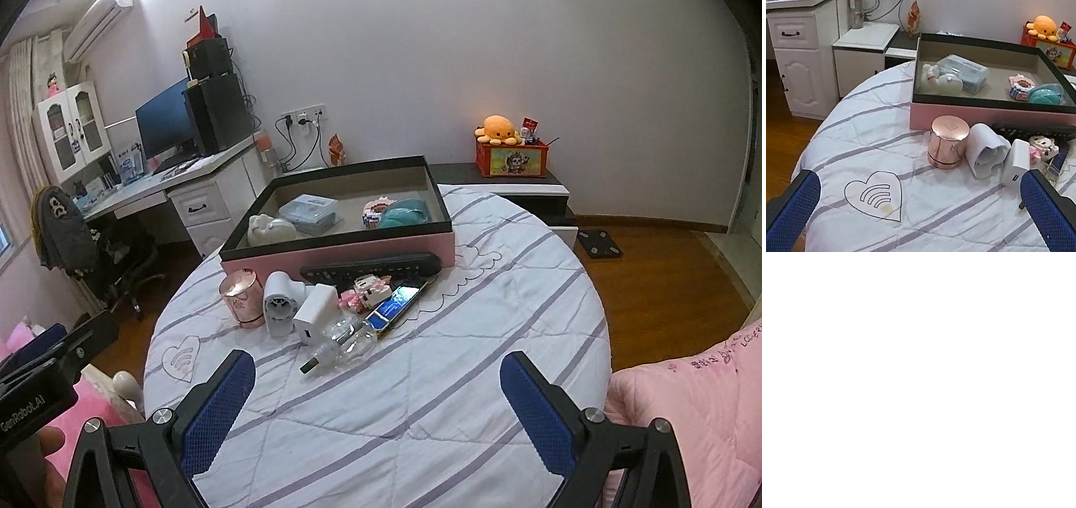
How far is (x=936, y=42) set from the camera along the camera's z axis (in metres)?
0.49

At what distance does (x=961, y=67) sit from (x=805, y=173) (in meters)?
0.37

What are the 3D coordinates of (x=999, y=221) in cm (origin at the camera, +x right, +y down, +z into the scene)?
(8.5, 10.5, 24.0)

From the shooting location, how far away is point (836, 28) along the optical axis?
1.22 meters

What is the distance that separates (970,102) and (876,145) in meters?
0.14

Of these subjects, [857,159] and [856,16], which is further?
[856,16]

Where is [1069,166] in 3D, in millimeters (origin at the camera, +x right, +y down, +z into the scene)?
(216, 64, 302)

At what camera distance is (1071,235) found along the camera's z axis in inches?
2.52

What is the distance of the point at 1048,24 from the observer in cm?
113.9

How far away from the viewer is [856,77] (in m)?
1.32

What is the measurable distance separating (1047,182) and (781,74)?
4.584 ft

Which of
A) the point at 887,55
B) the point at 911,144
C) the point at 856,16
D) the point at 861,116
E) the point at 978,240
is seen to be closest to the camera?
the point at 978,240

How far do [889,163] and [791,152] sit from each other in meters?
1.11

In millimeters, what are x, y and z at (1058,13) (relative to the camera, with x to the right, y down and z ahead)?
(895, -702, 1257)

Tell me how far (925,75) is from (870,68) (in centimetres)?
97.0

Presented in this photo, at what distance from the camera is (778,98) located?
1.49m

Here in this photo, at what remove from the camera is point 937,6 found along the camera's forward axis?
1.36m

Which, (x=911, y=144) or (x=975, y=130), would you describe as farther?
(x=911, y=144)

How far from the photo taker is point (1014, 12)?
51.46 inches

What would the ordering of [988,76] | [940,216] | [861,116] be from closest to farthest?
[940,216]
[861,116]
[988,76]

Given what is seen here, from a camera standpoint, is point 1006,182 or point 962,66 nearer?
point 1006,182

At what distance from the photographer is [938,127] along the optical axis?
27.9cm

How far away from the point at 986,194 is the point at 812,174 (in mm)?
215
